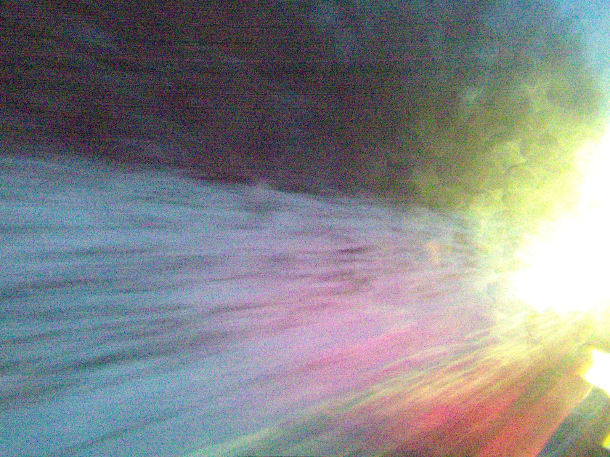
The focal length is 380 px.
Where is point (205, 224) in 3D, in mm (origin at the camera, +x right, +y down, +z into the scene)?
(-1384, -52, 5186)

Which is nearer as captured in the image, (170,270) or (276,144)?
(170,270)

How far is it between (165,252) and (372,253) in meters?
3.92

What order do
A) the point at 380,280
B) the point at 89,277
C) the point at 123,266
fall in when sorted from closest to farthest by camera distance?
1. the point at 89,277
2. the point at 123,266
3. the point at 380,280

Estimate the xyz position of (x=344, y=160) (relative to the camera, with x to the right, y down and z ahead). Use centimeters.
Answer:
(102, -172, 1004)

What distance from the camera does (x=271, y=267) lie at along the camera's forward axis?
5.21 metres

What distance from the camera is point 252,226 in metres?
5.78

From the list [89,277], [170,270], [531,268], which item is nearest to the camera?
[89,277]

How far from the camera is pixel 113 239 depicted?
13.4 ft

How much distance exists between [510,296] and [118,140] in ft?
26.1

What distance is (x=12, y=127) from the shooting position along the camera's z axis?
4.69m

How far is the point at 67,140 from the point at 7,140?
2.49 ft

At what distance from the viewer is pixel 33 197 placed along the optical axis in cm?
409

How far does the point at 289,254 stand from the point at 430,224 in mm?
5458

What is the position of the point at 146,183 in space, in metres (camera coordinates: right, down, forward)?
(-2.32, -0.64, 5.38)

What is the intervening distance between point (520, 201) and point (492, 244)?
39.1 ft

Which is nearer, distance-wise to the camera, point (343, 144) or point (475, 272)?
point (475, 272)

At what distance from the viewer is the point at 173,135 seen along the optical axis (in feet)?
22.6

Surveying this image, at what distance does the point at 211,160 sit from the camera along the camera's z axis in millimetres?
6871

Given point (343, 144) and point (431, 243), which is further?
point (343, 144)

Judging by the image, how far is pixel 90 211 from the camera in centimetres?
434

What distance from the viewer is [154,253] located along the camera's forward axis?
4255mm

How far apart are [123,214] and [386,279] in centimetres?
429
